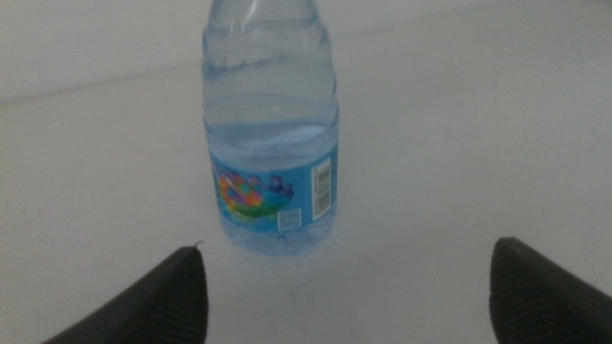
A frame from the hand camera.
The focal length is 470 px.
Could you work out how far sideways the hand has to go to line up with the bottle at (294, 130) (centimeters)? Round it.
Should be 2 cm to the left.

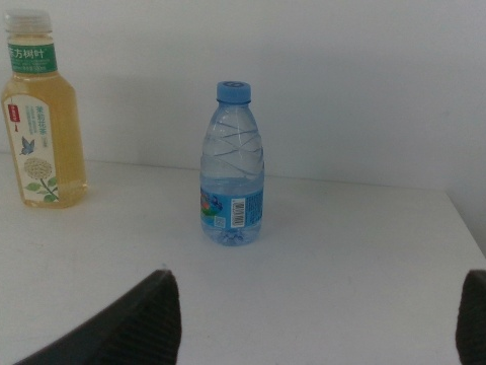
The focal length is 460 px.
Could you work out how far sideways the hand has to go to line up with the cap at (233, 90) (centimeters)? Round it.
Should be 7 cm to the left.

